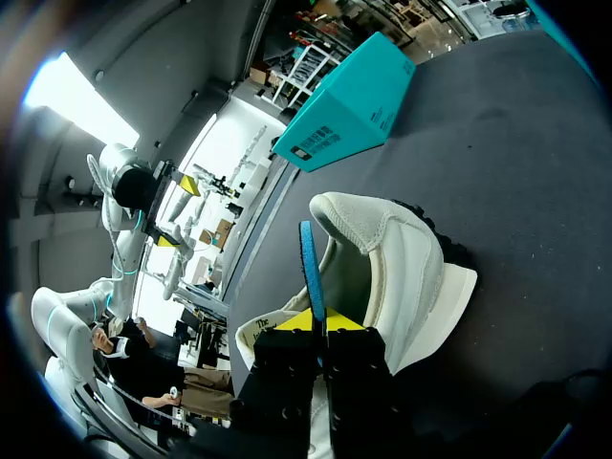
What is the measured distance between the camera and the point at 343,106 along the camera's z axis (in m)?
0.268

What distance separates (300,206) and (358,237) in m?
0.448

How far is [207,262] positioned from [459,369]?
15.496ft

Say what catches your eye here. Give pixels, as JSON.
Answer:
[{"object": "insole", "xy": [308, 259]}]

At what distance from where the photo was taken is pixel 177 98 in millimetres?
2709

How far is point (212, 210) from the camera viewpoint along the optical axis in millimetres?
3949

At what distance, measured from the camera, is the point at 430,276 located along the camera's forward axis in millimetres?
114

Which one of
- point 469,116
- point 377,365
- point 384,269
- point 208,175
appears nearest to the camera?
point 377,365

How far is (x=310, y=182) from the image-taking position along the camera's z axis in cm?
55.6

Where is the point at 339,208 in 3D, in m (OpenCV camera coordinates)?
(0.010, -0.014, 0.105)

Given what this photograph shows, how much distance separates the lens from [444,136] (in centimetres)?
19.9

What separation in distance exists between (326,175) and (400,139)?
0.227 m

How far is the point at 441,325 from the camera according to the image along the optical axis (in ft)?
0.392

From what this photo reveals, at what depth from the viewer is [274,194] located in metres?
1.109

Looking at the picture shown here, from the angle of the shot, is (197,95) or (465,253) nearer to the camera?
(465,253)

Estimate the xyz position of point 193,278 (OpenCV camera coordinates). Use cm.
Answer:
(-290.6, 99.0, 384.4)

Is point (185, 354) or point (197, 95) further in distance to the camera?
point (185, 354)

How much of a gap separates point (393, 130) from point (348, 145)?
0.100 m
